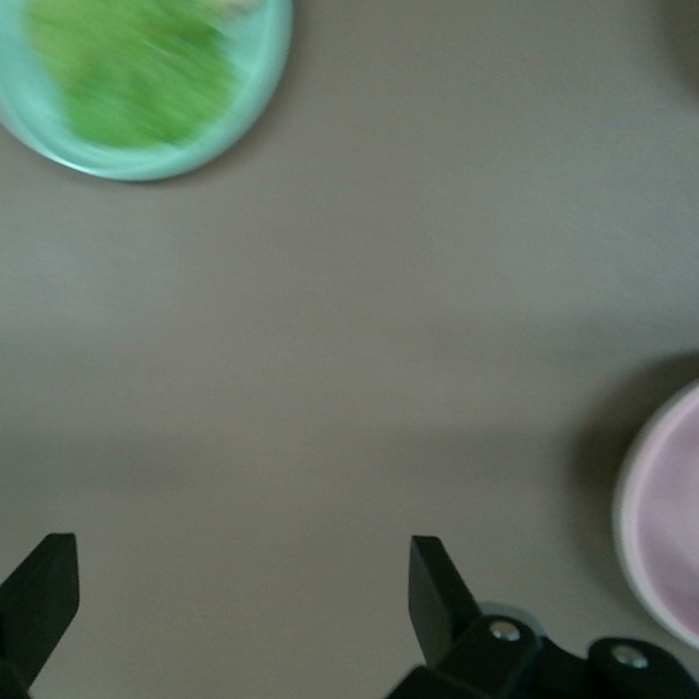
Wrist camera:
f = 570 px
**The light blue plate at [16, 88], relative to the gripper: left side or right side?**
I'm going with left.

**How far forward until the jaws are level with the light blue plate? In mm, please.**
Approx. 203 mm.

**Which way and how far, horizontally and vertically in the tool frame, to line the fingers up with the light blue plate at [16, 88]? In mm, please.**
It's 153 mm left and 212 mm up.

